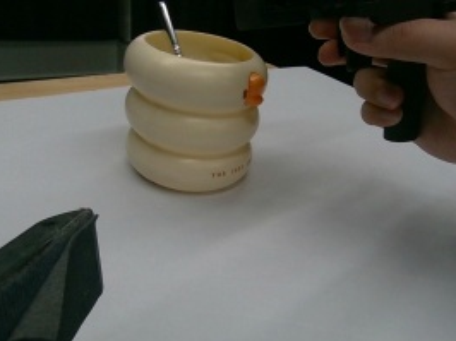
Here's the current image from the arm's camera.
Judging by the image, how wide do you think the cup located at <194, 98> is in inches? Roughly 4 inches.
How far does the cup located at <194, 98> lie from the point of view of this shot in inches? Roughly 9 inches.
